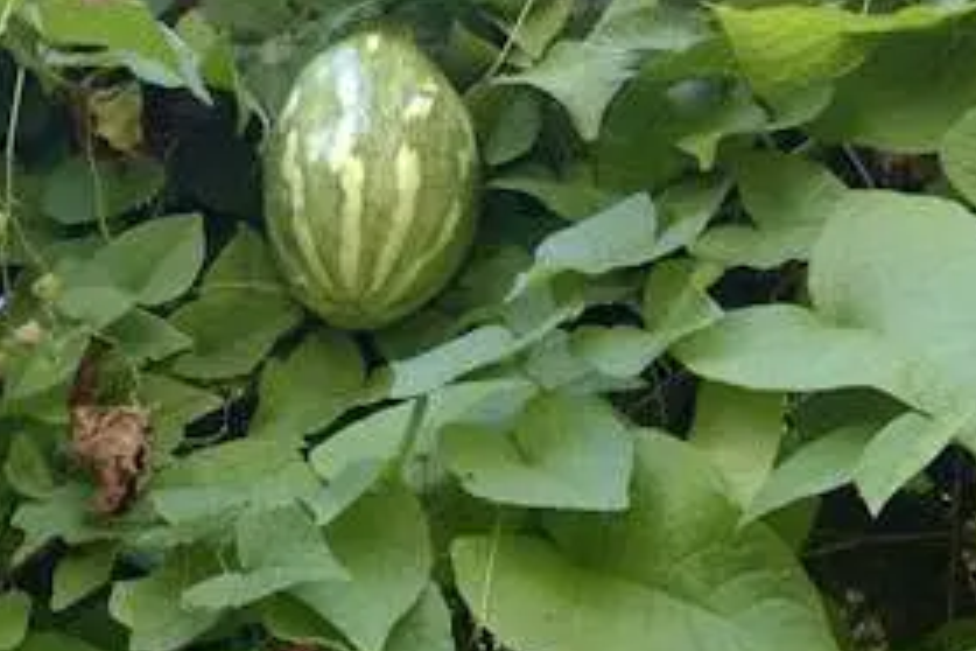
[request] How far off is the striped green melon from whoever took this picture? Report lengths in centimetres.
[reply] 77.6 centimetres
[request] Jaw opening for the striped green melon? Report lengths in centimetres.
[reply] 6.9 centimetres
